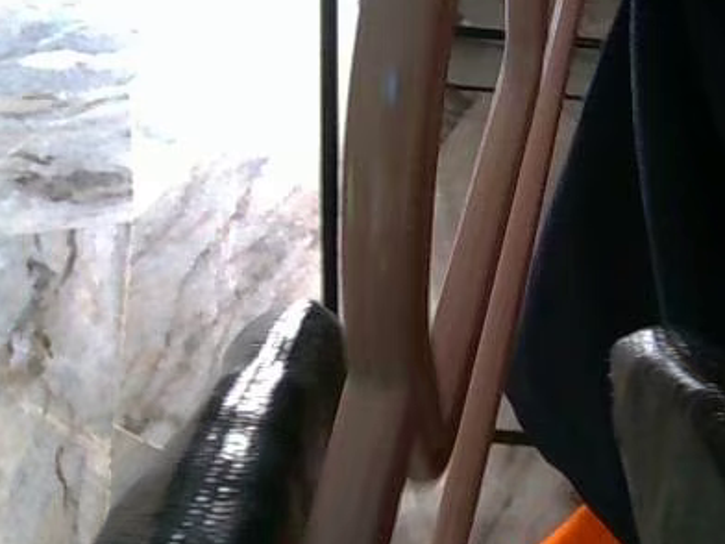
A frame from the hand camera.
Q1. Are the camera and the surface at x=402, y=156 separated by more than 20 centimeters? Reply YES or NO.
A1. NO

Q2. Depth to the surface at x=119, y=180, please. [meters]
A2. roughly 1.133 meters

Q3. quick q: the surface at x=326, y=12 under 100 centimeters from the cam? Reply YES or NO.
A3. YES

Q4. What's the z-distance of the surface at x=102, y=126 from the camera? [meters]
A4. roughly 1.205 meters

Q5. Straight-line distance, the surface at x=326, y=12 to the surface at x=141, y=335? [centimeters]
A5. roughly 51.1 centimeters

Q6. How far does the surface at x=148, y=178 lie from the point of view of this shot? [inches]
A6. roughly 44.6 inches

